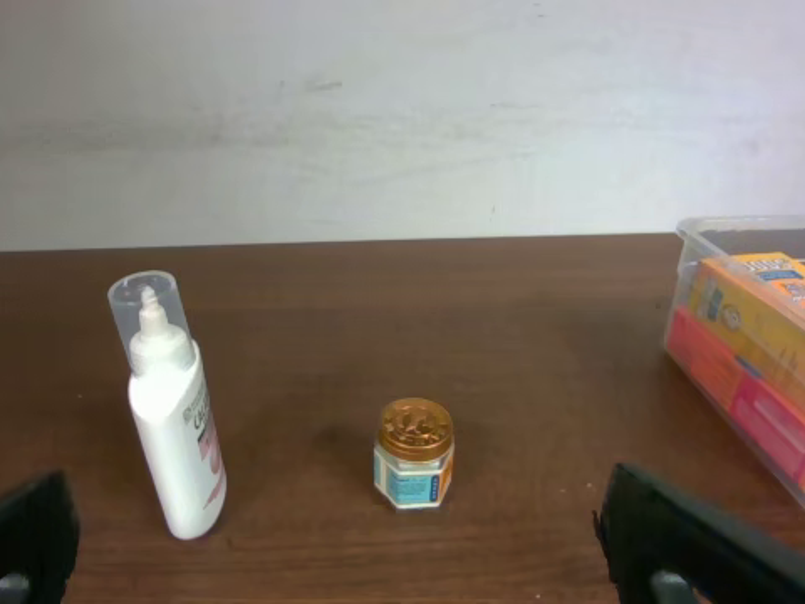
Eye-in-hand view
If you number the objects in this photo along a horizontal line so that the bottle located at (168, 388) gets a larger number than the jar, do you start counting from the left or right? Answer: right
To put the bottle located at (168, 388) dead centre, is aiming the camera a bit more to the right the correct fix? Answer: no
